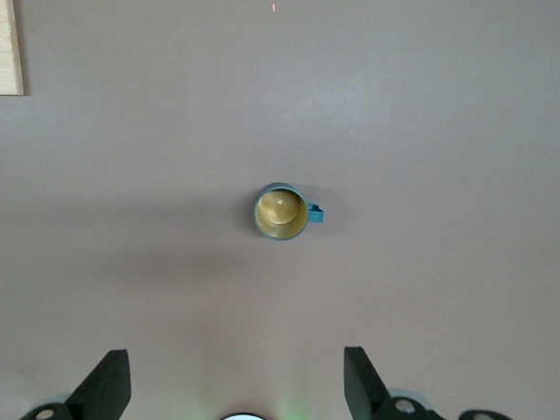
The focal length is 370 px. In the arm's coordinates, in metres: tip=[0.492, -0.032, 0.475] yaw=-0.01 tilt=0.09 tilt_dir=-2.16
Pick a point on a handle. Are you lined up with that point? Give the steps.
Handle: pixel (316, 215)
Where the gripper would land: (266, 203)
Gap right in the picture ~ 0.081 m
Gap up in the picture ~ -0.011 m
Picture right, in the arm's axes = (cos(yaw), sin(yaw)) = (cos(-0.01), sin(-0.01)) = (1.000, -0.010)
Picture up, in the arm's axes = (-sin(yaw), cos(yaw)) = (0.010, 1.000)
Move = gap right * picture right + gap up * picture up = 0.081 * (1.000, -0.010) + (-0.011) * (0.010, 1.000) = (0.081, -0.012) m
Target = tip + move = (0.492, -0.032) + (0.081, -0.012) = (0.573, -0.044) m
Distance to move = sqrt(0.081**2 + (-0.012)**2) = 0.082 m
Lined up (within 0.02 m)? 0.082 >= 0.02, so no
